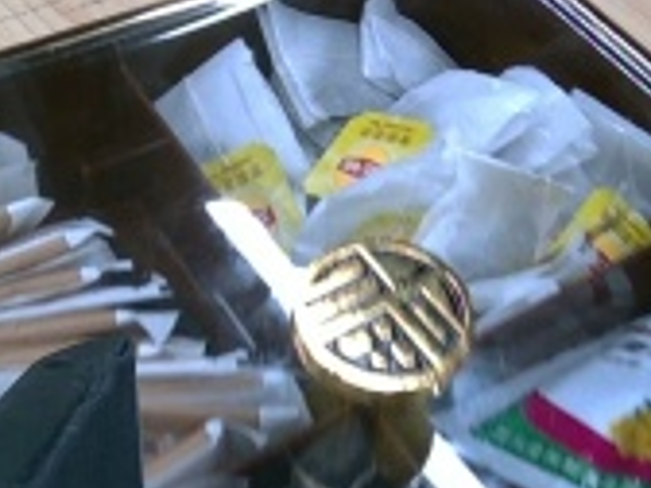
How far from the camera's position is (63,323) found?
189 mm

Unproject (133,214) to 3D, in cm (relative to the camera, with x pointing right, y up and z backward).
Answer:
(-5.8, 0.8, -26.0)

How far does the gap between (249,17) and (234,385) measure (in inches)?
4.79

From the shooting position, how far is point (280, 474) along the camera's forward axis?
164mm

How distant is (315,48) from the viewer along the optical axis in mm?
250

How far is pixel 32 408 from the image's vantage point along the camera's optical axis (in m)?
0.08

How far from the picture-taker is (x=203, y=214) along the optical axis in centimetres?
21.9

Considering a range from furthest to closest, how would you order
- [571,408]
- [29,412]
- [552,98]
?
[552,98]
[571,408]
[29,412]

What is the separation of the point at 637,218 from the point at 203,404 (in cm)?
14.0

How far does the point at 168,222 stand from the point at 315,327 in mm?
107

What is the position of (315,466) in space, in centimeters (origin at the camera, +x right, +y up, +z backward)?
(-0.2, -4.5, -16.5)

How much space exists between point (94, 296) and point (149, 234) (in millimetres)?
54

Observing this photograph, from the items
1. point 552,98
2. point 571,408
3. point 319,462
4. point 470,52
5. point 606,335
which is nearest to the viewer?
point 319,462

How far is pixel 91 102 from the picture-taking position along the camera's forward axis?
0.786 feet

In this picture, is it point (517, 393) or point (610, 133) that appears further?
point (610, 133)

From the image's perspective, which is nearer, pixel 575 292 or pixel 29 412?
pixel 29 412

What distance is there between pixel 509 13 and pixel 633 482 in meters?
0.16

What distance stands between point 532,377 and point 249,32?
0.13 meters

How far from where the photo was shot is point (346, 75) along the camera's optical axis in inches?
9.86

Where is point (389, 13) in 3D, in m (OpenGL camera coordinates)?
(0.020, 0.072, -0.271)

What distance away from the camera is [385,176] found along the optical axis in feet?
0.68

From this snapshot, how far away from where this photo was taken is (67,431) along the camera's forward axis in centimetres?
7.7
